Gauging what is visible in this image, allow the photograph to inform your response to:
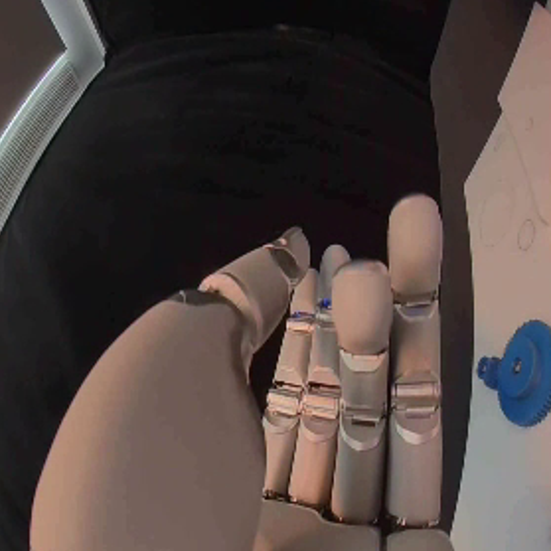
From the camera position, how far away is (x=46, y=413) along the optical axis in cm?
55.4

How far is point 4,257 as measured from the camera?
0.868m

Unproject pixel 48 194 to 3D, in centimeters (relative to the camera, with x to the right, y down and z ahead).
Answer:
(-99.2, -34.9, 93.2)

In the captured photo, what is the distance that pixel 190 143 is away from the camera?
2.638ft

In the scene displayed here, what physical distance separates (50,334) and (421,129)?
1216 mm

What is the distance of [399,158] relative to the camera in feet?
2.187

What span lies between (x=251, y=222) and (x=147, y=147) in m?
0.502

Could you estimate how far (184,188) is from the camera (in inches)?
28.86

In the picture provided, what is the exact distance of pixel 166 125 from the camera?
0.872 m

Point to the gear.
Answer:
(526, 372)

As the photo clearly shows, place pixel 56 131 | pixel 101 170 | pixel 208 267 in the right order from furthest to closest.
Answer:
pixel 56 131
pixel 101 170
pixel 208 267

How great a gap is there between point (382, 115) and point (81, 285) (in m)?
0.974

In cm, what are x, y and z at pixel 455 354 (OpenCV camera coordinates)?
(21.1, 6.3, 27.3)

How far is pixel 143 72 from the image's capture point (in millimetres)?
1110

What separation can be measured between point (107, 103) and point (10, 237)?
2.338 feet

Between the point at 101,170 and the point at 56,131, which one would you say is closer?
the point at 101,170

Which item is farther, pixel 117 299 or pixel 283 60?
pixel 283 60

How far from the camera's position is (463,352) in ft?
0.865
